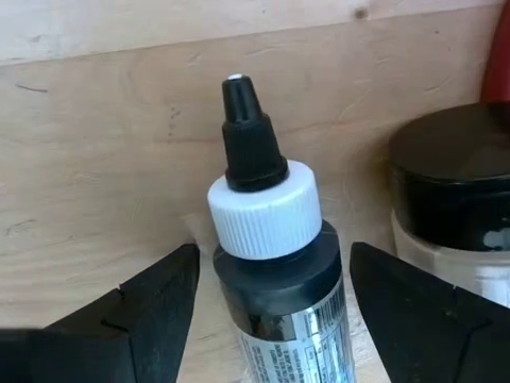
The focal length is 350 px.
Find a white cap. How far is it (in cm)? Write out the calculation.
Pixel: (268, 219)
Edge pixels: (215, 225), (318, 200)
Span in pixels = √((318 - 215)² + (225 - 200)²) = 106 px
Physical span ≈ 2.6 cm
Distance from the camera = focal length × physical span / span in pixels = 350 × 2.6 / 106 = 8.6 cm
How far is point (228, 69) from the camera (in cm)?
9.0
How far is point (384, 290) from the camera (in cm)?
8.4
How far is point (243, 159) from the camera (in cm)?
8.1
